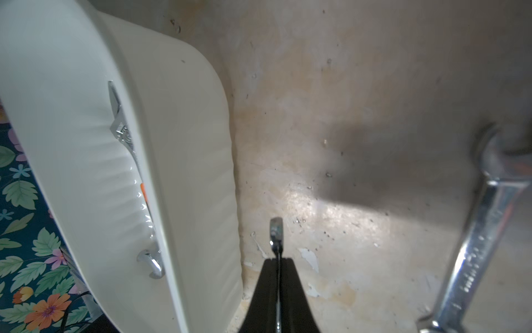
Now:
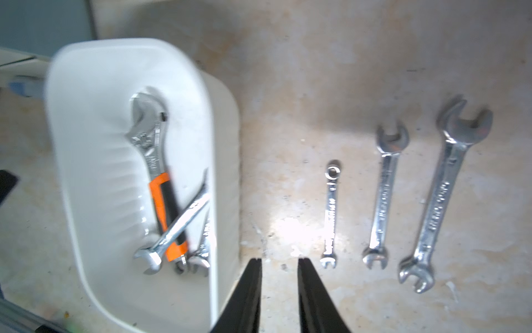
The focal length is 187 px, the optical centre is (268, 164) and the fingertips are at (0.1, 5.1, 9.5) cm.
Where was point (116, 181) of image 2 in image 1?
[109, 181]
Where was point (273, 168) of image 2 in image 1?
[280, 179]
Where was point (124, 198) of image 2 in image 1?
[122, 198]
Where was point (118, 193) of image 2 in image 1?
[114, 193]
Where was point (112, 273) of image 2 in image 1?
[115, 277]
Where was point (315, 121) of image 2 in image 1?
[347, 109]
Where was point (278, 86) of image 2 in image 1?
[284, 49]
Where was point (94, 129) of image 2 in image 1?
[69, 122]
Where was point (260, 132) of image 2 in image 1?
[259, 125]
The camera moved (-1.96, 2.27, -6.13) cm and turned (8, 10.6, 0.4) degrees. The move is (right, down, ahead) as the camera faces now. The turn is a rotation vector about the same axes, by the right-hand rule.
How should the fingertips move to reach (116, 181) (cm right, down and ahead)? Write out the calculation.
In image 1: (109, 181)
Lens distortion: small
Corrected for the turn = (109, 181) rotated by (-8, -10.6, -0.4) degrees = (32, 216)
Shift in x = 32 - 116 = -84 px
Pixels from centre = 32 - 268 = -236 px
Depth = (focal length × move right - pixels from centre × move ahead) / shift = (187 × (-1.96) - (-236) × (-6.13)) / (-84) = (-366.52 - 1446.68) / (-84) = -1813.2 / (-84) = 21.6 cm
Right of the camera = (x - centre x) × depth / focal length = (116 - 268) × 21.6 / 187 = -17.6 cm
Down from the camera = (y - centre y) × depth / focal length = (181 - 164) × 21.6 / 187 = 2.0 cm
From the fingertips = (right, down, depth) - fingertips = (-17.6, 2.0, 21.6) - (0.1, 5.1, 9.5) = (-17.7, -3.1, 12.1) cm
Would closing now pinch that exact spot? no
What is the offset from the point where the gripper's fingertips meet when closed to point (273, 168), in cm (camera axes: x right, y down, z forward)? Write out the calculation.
In image 1: (280, 179)
Lens distortion: small
Corrected for the turn = (280, 179) rotated by (-8, -10.6, -0.4) degrees = (245, 206)
Shift in y = 206 - 168 = 38 px
Pixels from centre = 206 - 164 = 42 px
Depth = (focal length × move down - pixels from centre × move ahead) / shift = (187 × 2.27 - 42 × (-6.13)) / 38 = (424.49 - (-257.46)) / 38 = 681.95 / 38 = 17.9 cm
Right of the camera = (x - centre x) × depth / focal length = (273 - 268) × 17.9 / 187 = 0.5 cm
Down from the camera = (y - centre y) × depth / focal length = (168 - 164) × 17.9 / 187 = 0.4 cm
From the fingertips = (right, down, depth) - fingertips = (0.5, 0.4, 17.9) - (0.1, 5.1, 9.5) = (0.4, -4.7, 8.4) cm
Would closing now pinch that exact spot? no
